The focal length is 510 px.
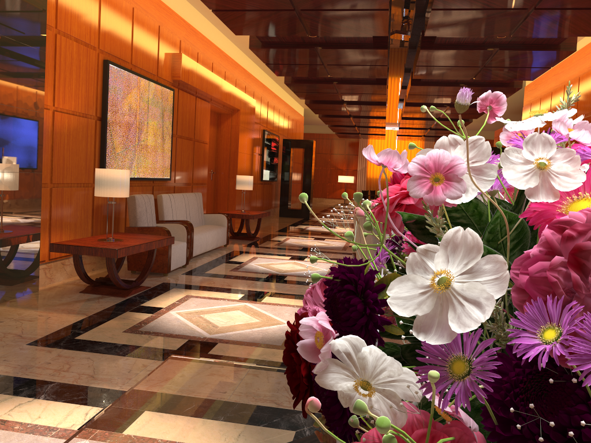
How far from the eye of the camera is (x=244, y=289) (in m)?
5.71

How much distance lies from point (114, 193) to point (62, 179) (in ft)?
2.85

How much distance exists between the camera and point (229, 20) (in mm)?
6666

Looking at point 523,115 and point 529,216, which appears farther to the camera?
point 523,115

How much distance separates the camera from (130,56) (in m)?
6.80

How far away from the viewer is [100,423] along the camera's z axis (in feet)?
3.50

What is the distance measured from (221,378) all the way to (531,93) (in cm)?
1344

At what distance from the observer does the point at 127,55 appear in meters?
6.72

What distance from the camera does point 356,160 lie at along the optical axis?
27394 millimetres

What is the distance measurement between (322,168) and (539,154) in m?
27.4

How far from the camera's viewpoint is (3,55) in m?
4.51

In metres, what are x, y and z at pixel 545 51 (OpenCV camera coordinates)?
(3.59, -2.16, 7.35)

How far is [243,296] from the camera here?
538 cm

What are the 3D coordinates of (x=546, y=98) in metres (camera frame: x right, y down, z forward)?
(5.65, -2.30, 11.49)

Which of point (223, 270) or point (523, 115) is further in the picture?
point (523, 115)

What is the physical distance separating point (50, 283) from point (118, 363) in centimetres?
260

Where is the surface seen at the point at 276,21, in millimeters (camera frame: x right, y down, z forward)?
(-249, -2320, 6587)

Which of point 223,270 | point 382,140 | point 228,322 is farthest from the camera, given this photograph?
point 382,140

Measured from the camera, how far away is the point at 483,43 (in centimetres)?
747

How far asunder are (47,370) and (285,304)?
2.44 metres

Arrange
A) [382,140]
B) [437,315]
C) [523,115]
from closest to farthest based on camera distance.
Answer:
1. [437,315]
2. [523,115]
3. [382,140]

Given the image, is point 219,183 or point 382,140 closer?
point 219,183

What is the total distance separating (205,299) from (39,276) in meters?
1.76
